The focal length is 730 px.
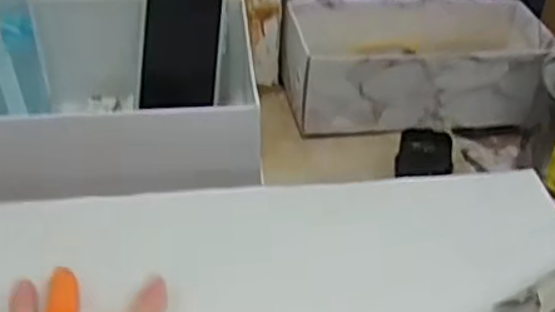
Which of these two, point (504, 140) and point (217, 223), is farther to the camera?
point (504, 140)

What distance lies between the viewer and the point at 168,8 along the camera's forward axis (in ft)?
2.333

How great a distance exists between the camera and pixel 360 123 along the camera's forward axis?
2.455 feet

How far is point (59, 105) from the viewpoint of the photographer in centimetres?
75.9

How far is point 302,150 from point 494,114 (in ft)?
0.661

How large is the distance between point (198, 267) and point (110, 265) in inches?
2.46

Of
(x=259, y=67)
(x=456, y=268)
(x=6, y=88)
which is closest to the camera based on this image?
(x=456, y=268)

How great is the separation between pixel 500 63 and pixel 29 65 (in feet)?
1.500

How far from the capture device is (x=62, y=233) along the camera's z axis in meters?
0.543

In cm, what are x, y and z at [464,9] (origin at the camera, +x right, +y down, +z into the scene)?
(20.7, -16.3, 80.6)

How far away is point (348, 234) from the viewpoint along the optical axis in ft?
1.844

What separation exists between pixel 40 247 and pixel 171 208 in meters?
0.096

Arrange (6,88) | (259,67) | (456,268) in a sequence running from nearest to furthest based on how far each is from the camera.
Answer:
(456,268), (6,88), (259,67)

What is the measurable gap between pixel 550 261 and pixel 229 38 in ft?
1.243

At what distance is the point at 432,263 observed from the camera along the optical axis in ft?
1.779

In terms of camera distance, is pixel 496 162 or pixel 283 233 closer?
pixel 283 233

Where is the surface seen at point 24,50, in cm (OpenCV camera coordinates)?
(-23.0, -9.6, 69.0)

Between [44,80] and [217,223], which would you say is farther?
[44,80]

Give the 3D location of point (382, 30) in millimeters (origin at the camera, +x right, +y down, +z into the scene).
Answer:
(117, -139, 811)

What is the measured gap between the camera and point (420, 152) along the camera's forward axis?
28.27 inches

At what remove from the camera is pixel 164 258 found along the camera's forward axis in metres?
0.537

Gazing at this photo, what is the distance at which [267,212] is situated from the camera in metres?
0.563

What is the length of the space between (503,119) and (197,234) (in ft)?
1.192
